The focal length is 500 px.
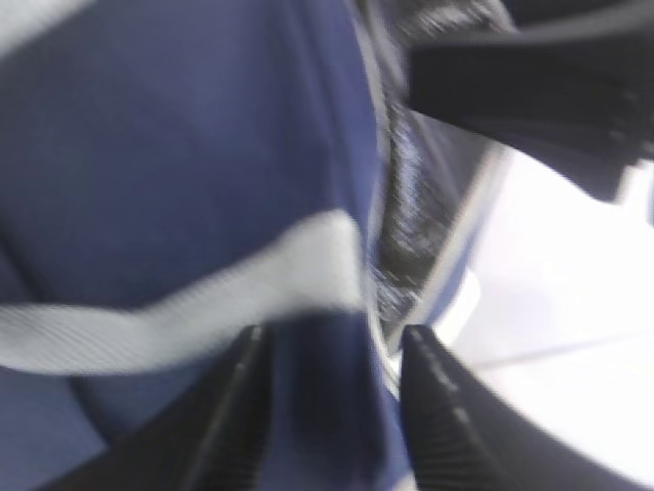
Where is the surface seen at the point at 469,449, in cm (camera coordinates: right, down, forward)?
(2.0, 3.1, 7.1)

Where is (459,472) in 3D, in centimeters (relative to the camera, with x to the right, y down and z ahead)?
(2.0, 3.6, 7.5)

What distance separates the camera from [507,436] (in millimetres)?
74

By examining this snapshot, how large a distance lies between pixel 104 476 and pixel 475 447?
0.049 metres

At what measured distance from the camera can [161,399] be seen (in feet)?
0.411

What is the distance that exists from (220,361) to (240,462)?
1.8 centimetres

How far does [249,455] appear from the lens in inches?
3.74

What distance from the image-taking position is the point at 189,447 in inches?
2.75

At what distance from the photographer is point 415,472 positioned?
10.4 cm

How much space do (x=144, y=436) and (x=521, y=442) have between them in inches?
2.12

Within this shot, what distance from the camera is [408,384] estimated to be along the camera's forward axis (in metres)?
0.109

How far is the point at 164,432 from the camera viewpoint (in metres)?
0.074

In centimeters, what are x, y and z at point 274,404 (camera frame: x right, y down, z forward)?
(-1.3, 4.3, 12.2)

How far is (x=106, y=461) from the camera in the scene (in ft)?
0.217

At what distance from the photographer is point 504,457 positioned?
0.068 meters
